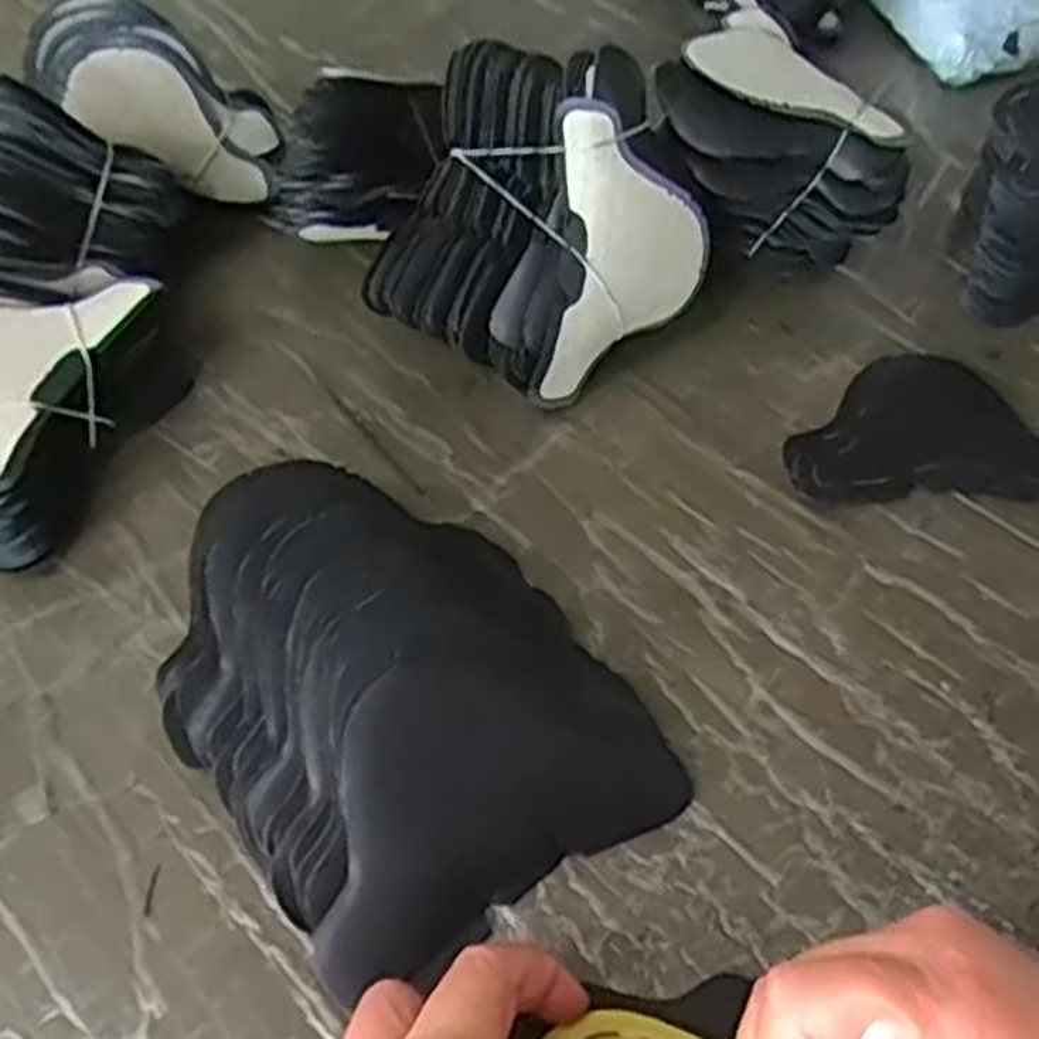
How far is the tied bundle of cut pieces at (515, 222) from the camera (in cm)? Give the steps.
Endpoints: (622, 48), (498, 372)
Physical size ≈ 16.8 cm
Size in the image = √((622 − 498)² + (372 − 48)²) = 347 px
Focal length ≈ 1060 px
Depth = focal length × physical size ÷ size in the image = 1060 × 16.8 ÷ 347 = 51.3 cm
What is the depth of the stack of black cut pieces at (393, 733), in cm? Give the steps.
Endpoints: (235, 478), (520, 898)
Physical size ≈ 18.9 cm
Size in the image = √((520 − 235)² + (898 − 478)²) = 508 px
Depth = focal length × physical size ÷ size in the image = 1060 × 18.9 ÷ 508 = 39.4 cm
